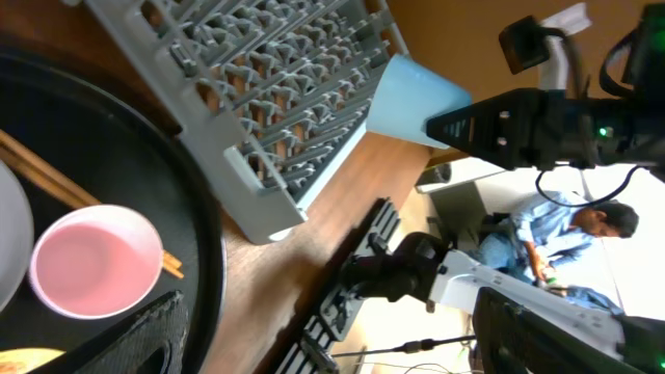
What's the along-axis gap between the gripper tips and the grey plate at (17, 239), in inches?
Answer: 5.5 inches along the approach axis.
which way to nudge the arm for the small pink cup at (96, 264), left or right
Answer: From what I can see, left.
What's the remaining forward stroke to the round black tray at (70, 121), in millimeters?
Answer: 230 millimeters.
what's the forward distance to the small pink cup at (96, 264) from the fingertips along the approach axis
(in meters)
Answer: 0.156 meters from the fingertips.
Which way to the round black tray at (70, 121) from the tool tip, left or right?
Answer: Left.
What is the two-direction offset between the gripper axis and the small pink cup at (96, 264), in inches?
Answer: It's 7.9 inches to the left and 4.4 inches down in the gripper's frame.
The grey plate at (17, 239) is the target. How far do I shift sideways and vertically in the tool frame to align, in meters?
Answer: The alignment correction needed for the grey plate at (17, 239) in the gripper's own frame is 0.239 meters to the left and 0.074 meters down.
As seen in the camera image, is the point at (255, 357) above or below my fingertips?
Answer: In the camera image, the point at (255, 357) is below the fingertips.
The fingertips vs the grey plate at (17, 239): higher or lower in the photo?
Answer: In the photo, the fingertips appear lower than the grey plate at (17, 239).
